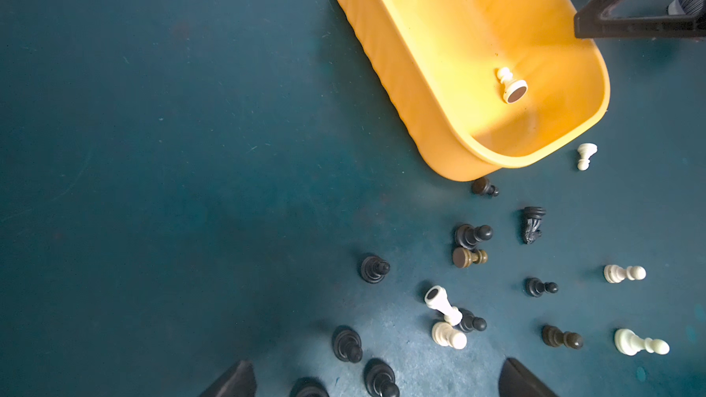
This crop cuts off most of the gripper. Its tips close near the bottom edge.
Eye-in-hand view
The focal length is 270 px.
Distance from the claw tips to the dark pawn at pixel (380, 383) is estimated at 7.7 cm.
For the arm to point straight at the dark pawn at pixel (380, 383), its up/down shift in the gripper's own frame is 6.4 cm down.
